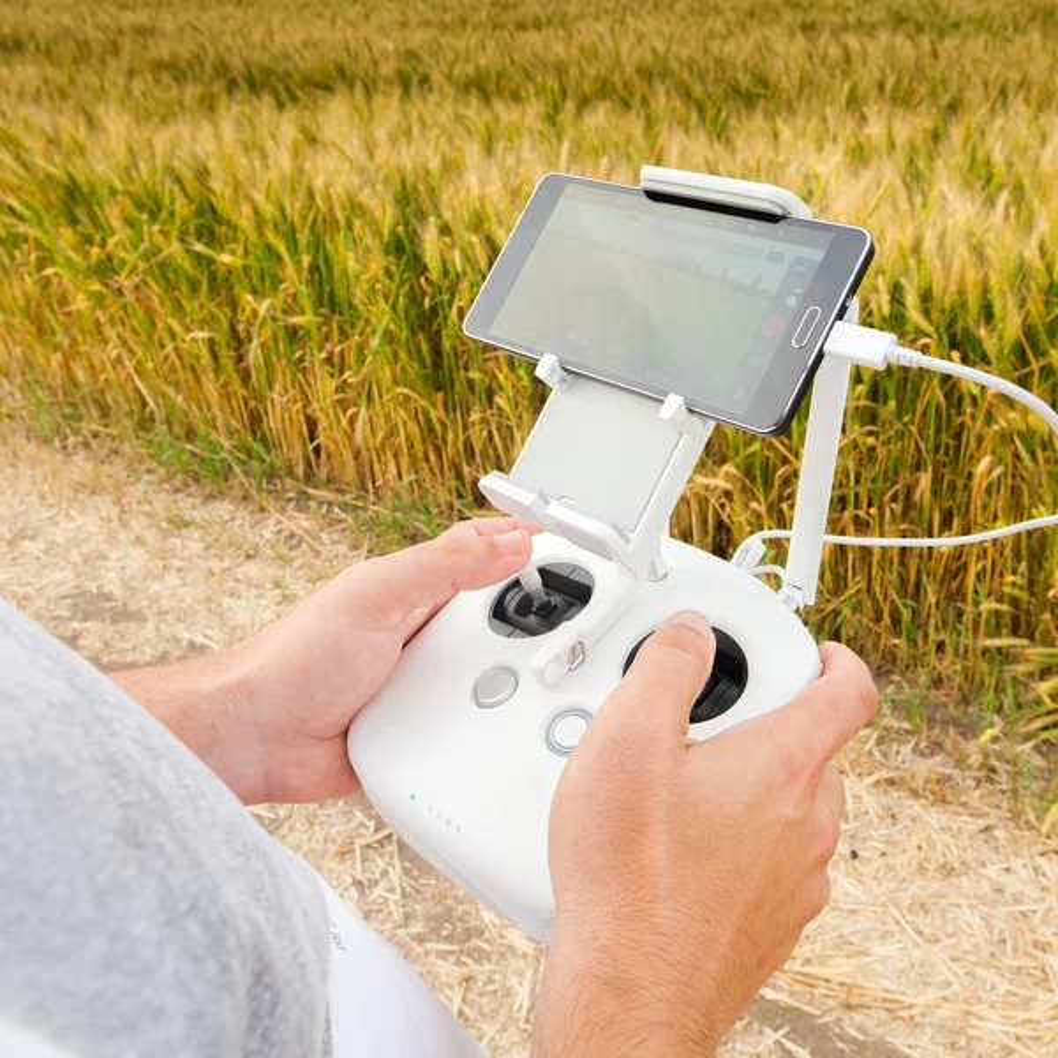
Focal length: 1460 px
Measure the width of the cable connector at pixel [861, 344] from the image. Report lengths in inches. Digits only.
0.5
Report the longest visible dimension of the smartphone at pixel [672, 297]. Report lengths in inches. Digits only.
5.6
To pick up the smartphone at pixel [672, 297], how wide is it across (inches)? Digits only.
3.2
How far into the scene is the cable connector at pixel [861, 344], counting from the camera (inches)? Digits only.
21.5
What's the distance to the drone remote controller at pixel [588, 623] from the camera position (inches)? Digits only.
24.3
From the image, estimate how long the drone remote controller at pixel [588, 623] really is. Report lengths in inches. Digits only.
12.3
